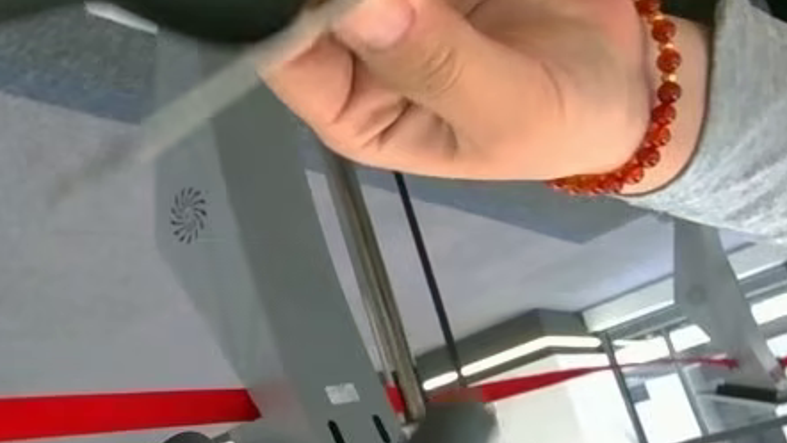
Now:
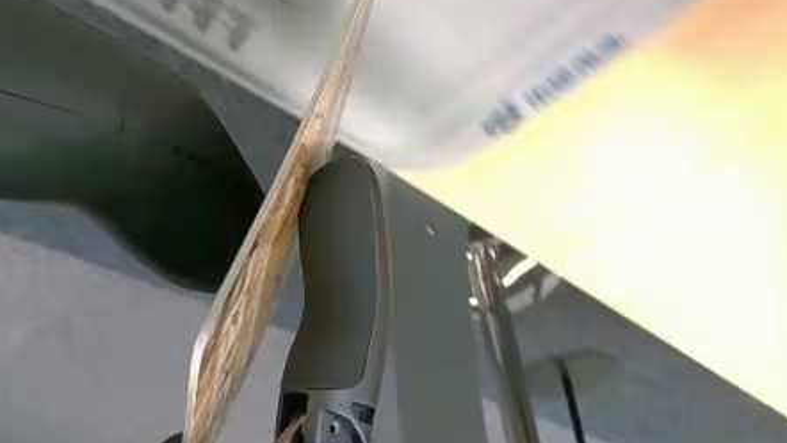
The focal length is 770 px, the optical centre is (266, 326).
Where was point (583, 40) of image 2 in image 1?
out of view
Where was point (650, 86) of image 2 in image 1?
out of view
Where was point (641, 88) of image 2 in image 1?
out of view
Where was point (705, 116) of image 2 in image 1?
out of view
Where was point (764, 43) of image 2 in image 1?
out of view
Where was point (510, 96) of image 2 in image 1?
out of view
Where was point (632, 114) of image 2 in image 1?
out of view
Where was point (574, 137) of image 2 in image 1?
out of view
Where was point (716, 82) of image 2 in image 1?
out of view
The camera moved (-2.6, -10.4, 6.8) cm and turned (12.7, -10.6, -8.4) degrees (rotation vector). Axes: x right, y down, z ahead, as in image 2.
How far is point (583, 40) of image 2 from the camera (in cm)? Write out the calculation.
Same point in image 1: out of view, so can't triangulate
Depth by eye ≈ 16.3 cm
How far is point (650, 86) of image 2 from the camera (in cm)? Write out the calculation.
Same point in image 1: out of view, so can't triangulate
Depth by eye ≈ 21.1 cm
